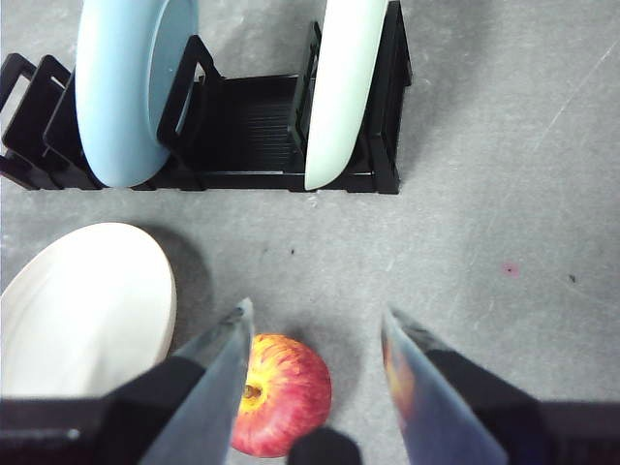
From the apple at (287, 393), the spot where the rack at (247, 125) is lies, in the camera's frame, 1.9 in to the left, 7.5 in up and 6.7 in forward.
In image coordinates, the gripper lies on the following side of the light blue plate at (130, 87): right.
direction to move the light blue plate at (130, 87) to reach the pale green plate at (344, 87), left or right: right
